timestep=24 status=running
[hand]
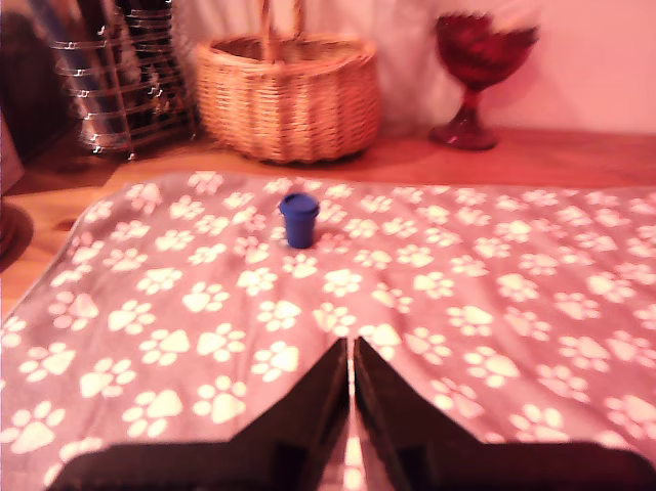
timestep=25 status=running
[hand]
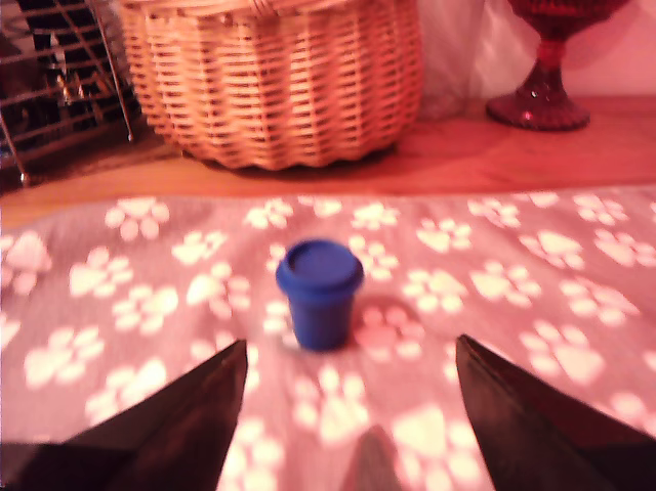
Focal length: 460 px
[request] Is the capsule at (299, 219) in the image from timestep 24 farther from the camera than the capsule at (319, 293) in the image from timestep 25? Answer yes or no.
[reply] Yes.
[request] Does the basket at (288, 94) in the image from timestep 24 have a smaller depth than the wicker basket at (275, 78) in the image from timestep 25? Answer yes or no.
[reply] No.
